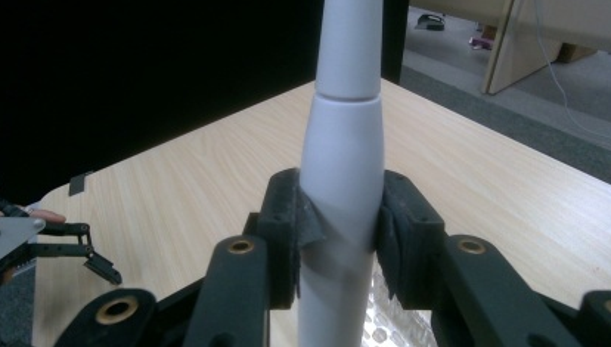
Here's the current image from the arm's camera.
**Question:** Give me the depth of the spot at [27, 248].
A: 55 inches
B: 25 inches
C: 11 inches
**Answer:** C

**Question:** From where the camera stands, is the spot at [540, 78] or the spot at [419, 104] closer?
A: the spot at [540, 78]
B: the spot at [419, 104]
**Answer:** B

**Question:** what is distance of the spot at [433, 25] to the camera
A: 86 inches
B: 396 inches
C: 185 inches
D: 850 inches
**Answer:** A

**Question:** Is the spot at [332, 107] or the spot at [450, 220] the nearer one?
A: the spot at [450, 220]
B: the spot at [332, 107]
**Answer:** B

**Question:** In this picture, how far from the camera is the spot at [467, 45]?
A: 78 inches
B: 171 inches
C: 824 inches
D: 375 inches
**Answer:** A

